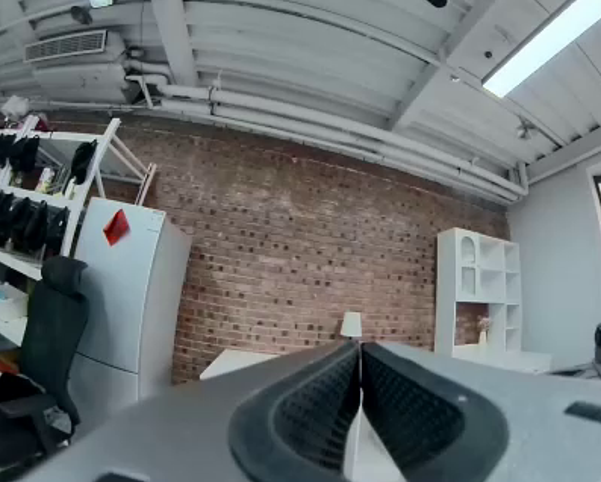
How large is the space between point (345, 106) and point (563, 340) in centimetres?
333.2

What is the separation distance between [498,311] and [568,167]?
1889 mm

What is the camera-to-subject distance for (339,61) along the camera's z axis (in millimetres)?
1580

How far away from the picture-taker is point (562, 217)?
1427mm

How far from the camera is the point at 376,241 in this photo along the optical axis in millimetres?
2004

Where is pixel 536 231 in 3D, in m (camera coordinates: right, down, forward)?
(2.729, -0.091, 1.765)

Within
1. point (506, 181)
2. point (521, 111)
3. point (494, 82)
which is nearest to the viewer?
point (494, 82)

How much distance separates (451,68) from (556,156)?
6.281 feet

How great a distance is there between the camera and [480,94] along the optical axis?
140.7cm

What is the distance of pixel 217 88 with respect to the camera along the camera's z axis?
5.501 ft

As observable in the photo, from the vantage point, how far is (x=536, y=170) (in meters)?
1.774

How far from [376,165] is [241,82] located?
1.607 meters

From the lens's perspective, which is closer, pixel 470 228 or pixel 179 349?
pixel 179 349

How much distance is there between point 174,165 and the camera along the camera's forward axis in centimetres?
195.5

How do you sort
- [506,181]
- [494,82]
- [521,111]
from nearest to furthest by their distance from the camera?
[494,82]
[521,111]
[506,181]

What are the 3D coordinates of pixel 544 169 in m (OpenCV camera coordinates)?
(2.855, -0.879, 1.659)

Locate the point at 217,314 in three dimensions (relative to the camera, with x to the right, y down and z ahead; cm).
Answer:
(-63.3, 54.2, 170.7)

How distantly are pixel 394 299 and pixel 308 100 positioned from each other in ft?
6.814

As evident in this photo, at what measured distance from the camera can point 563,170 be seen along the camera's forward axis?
1.410 meters

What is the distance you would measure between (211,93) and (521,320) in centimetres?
368.8

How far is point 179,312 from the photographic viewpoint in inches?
65.89
